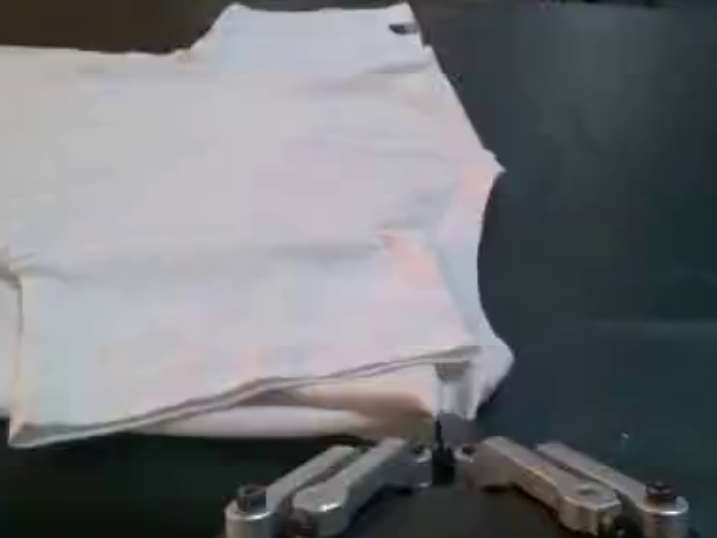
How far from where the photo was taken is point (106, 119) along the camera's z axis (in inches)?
17.35

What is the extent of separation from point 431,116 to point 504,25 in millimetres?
198

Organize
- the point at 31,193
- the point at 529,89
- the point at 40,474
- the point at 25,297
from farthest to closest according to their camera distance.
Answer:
1. the point at 529,89
2. the point at 31,193
3. the point at 25,297
4. the point at 40,474

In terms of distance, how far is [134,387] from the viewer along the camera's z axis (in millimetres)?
261

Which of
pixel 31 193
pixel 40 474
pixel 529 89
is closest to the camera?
pixel 40 474

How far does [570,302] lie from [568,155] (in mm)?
140

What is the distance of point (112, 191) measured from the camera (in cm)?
37.3

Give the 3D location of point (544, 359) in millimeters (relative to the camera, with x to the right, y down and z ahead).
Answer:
(84, 41, 271)

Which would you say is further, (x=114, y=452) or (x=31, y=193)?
(x=31, y=193)

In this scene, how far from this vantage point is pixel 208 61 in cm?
51.4

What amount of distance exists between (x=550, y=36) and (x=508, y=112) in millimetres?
152

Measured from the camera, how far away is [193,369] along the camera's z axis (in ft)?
0.87

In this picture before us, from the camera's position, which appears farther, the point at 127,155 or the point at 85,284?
the point at 127,155

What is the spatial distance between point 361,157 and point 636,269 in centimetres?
17.9

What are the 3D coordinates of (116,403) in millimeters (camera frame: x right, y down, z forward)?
(-98, 54, 256)

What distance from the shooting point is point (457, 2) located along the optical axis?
61.1cm

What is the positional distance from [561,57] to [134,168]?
0.35m

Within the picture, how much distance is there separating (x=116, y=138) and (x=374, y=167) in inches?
6.91

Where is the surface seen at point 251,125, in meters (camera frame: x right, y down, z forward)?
(-0.072, -0.098, 0.428)

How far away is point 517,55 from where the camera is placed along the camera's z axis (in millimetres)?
514

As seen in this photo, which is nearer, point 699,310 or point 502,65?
point 699,310

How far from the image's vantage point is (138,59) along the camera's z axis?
51.5cm

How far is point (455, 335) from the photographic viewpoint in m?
0.26
